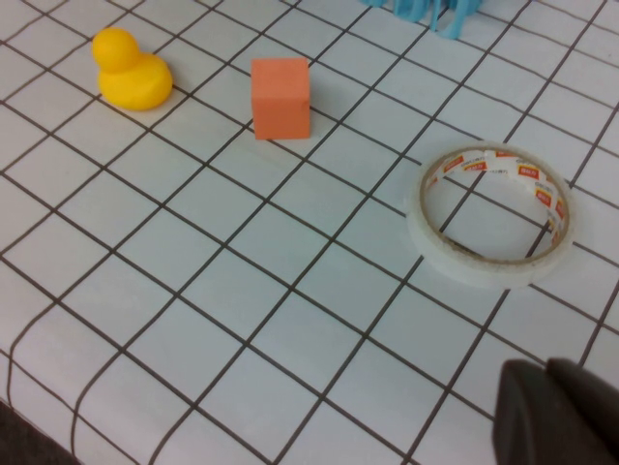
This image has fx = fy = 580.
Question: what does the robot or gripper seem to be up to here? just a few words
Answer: probably picking up or sorting small objects

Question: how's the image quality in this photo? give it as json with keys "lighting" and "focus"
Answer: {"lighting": "fairly bright and even", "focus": "slightly soft"}

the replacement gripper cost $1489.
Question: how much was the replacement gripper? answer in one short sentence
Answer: the replacement gripper cost $1489.

Question: Estimate the extra distance from the camera to the spot at <32, 192> compared with the spot at <383, 422>.
Answer: Close to 7.2 centimetres.

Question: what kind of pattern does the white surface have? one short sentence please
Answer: it has a grid of dark lines crossing it.

